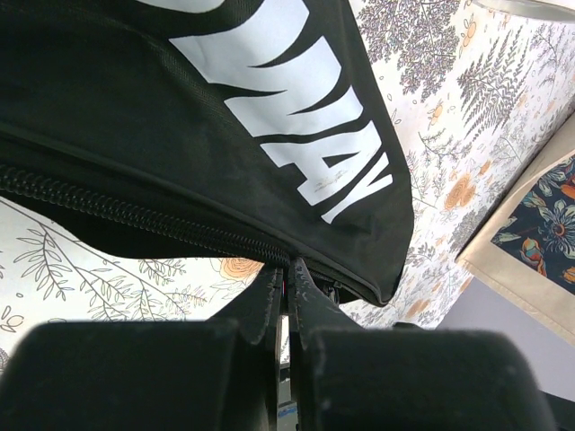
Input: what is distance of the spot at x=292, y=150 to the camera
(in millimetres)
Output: 155 mm
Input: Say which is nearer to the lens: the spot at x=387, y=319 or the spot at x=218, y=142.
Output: the spot at x=218, y=142
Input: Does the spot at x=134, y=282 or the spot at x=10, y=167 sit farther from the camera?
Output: the spot at x=134, y=282
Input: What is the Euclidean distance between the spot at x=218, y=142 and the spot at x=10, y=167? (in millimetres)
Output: 66 mm
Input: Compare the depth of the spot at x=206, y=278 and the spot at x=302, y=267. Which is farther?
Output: the spot at x=206, y=278
